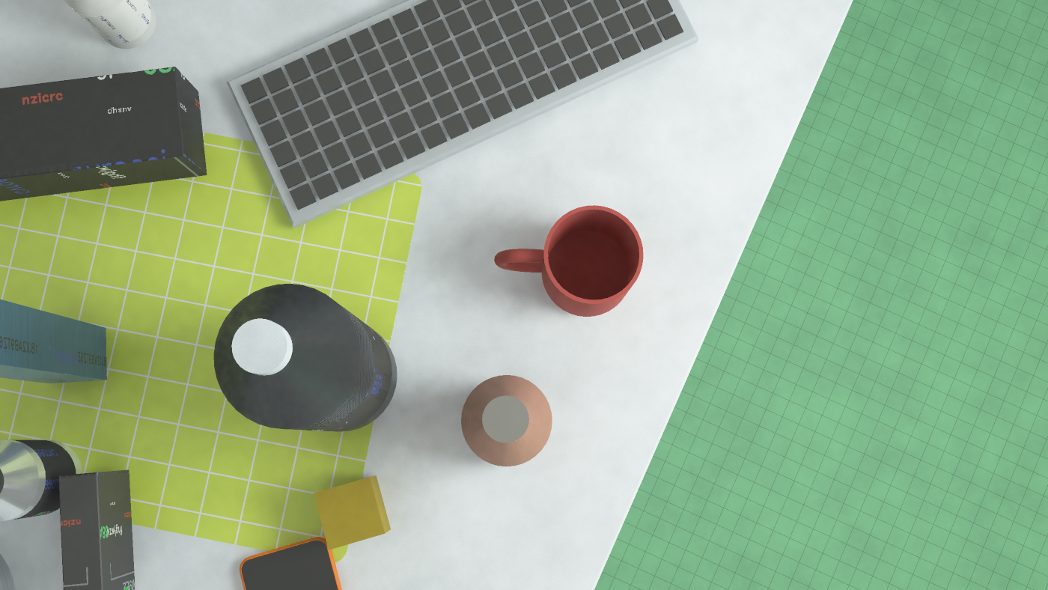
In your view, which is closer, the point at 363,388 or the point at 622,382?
the point at 363,388

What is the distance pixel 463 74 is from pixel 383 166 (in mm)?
98

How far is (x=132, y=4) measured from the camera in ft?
3.141

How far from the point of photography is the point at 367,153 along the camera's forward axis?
0.990 metres

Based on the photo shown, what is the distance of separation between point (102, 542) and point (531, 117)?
458 mm

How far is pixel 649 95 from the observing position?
1.010 metres

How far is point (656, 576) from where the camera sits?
1639mm

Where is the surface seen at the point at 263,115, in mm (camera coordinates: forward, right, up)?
(990, -207, 142)

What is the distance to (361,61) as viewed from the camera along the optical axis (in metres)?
0.998

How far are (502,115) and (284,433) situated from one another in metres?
0.305

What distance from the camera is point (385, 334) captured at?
987 mm

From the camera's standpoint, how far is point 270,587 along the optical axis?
0.956m

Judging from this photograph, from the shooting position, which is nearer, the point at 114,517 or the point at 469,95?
the point at 114,517

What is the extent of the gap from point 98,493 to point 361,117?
348mm

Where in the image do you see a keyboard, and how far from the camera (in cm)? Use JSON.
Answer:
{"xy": [435, 86], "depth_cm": 99.3}

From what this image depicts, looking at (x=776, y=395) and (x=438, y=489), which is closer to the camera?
(x=438, y=489)

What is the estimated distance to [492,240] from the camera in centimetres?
99.6

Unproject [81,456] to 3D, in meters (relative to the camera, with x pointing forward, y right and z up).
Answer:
(0.975, -0.347, -0.126)
